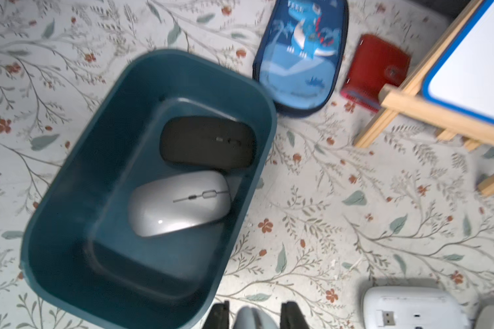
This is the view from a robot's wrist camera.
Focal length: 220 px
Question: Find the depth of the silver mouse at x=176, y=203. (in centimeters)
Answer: 21.6 cm

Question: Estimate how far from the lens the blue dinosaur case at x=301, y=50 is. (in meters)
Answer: 0.286 m

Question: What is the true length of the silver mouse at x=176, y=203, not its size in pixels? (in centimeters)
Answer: 10.5 cm

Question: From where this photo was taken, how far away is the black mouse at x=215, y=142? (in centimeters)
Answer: 25.5 cm

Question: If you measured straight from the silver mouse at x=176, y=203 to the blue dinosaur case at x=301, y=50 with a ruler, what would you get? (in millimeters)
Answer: 237 mm

